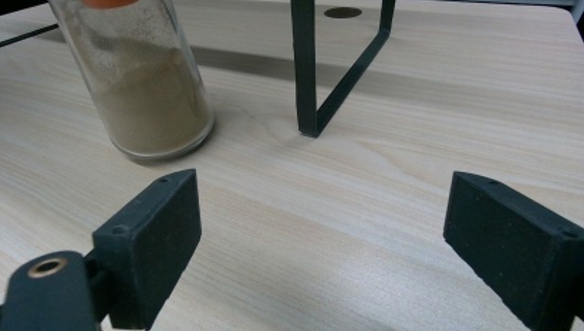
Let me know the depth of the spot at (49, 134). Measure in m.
0.181 m

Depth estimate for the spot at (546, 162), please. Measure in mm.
139 mm

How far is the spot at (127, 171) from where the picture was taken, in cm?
15.1 cm

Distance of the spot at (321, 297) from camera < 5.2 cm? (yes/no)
no

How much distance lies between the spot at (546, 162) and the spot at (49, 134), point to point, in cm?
26.2 cm

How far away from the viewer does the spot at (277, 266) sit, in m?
0.108 m

